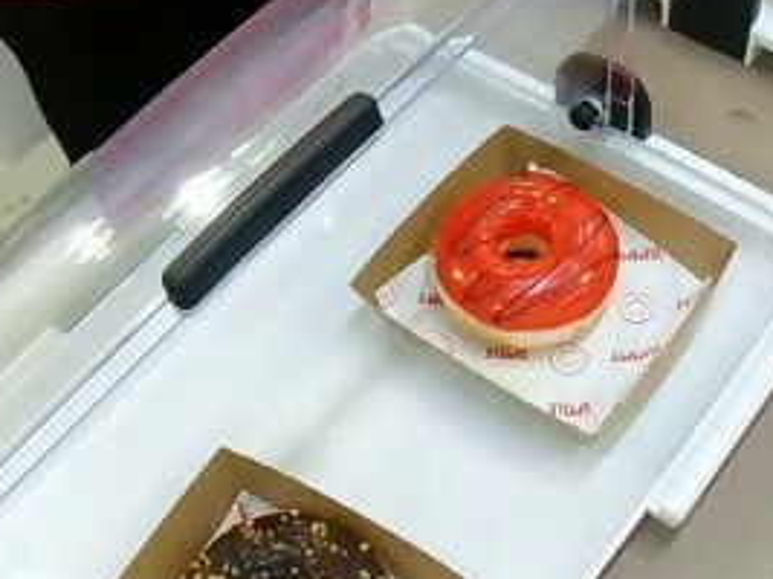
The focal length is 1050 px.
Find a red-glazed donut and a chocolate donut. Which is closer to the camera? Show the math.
Red-glazed donut: at (522, 250), depth ≈ 51.2 cm
Chocolate donut: at (296, 557), depth ≈ 42.3 cm
Comparison: 42.3 < 51.2
Closer to the camera: chocolate donut
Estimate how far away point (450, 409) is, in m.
0.493
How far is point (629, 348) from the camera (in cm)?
49.7
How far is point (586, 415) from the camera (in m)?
0.483
